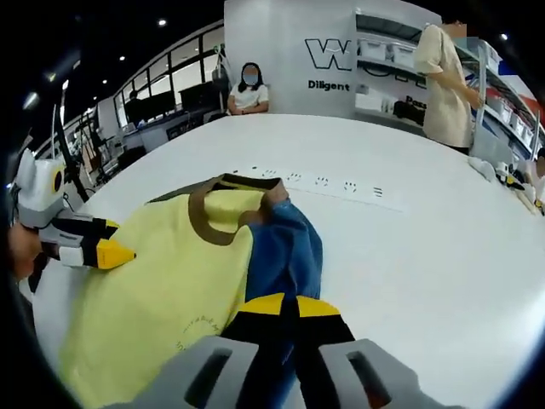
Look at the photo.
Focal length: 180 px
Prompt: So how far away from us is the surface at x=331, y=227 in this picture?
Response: Its depth is about 0.187 m.

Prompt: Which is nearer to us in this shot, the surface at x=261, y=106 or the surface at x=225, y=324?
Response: It's the surface at x=225, y=324.

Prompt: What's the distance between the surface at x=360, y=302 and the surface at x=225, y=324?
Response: My estimate is 0.102 m.

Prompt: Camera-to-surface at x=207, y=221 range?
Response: Roughly 0.183 m.

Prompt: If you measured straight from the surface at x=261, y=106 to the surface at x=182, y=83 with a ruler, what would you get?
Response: Straight line: 2.637 m.

